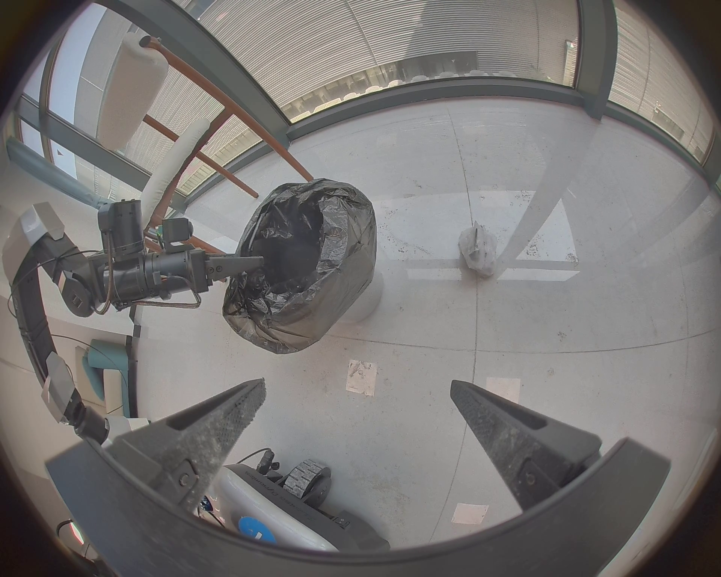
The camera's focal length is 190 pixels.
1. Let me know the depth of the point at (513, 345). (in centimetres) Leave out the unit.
32.5
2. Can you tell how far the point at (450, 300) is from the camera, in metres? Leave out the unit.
0.400
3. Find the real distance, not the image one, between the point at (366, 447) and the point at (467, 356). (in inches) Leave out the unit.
12.3
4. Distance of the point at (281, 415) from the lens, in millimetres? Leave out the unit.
493
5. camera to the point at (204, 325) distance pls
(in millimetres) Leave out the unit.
766
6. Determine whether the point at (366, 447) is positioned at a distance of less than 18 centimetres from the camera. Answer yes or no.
no
